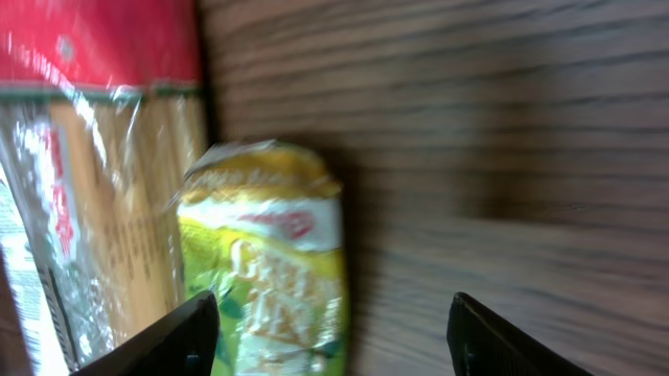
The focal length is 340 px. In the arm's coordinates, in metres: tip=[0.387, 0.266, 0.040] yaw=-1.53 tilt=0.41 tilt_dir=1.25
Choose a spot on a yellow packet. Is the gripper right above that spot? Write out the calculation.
Yellow packet: at (258, 204)
Spot straight below the gripper: (375, 243)
Gap right in the picture ≈ -0.029 m
Gap up in the picture ≈ 0.025 m
Picture right, in the arm's axes = (cos(yaw), sin(yaw)) = (cos(-1.53), sin(-1.53)) = (0.041, -0.999)
Picture up, in the arm's axes = (-sin(yaw), cos(yaw)) = (0.999, 0.041)
Move = gap right × picture right + gap up × picture up = -0.029 × (0.041, -0.999) + 0.025 × (0.999, 0.041) = (0.024, 0.030) m
New position = tip + move = (0.387, 0.266) + (0.024, 0.030) = (0.411, 0.296) m
Length of the move = √(0.024² + 0.030²) = 0.038 m
Lined up (within 0.02 m)? 0.038 ≥ 0.02, so no
